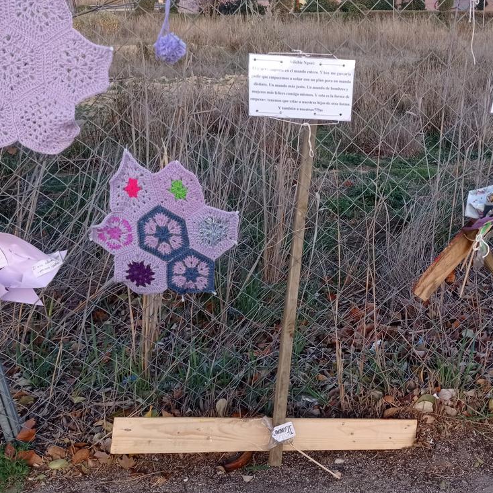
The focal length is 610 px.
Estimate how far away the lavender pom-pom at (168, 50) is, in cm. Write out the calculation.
Edges: (169, 31), (169, 64)
Physical span ≈ 11.3 cm
Span in pixels = 64 - 31 = 33 px
Depth = focal length · physical span / span in pixels = 610 · 11.3 / 33 = 208.9 cm
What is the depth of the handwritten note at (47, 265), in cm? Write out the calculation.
Edges: (32, 272), (65, 254)
Physical span ≈ 13.2 cm
Span in pixels = √((65 - 32)² + (272 - 254)²) = 38 px
Depth = focal length · physical span / span in pixels = 610 · 13.2 / 38 = 211.9 cm
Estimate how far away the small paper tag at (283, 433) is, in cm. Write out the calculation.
Edges: (271, 432), (296, 432)
Physical span ≈ 9.4 cm
Span in pixels = 296 - 271 = 25 px
Depth = focal length · physical span / span in pixels = 610 · 9.4 / 25 = 229.4 cm
